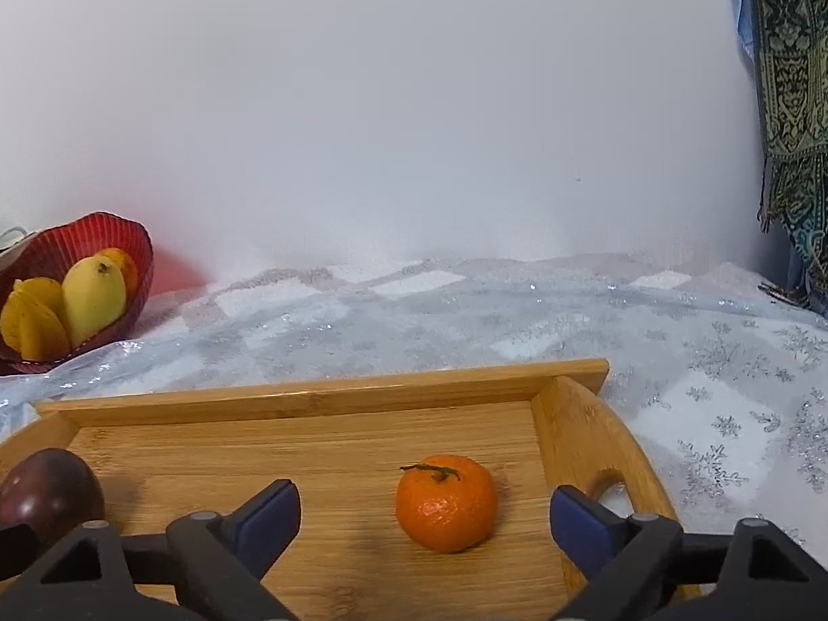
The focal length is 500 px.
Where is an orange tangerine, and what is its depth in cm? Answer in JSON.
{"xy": [447, 503], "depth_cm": 18.1}
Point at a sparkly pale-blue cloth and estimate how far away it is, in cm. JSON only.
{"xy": [769, 423], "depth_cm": 23.8}
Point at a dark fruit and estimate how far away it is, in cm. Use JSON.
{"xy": [50, 487], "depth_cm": 18.7}
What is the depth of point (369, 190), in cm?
53.8
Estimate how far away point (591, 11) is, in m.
0.411
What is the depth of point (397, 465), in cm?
23.6
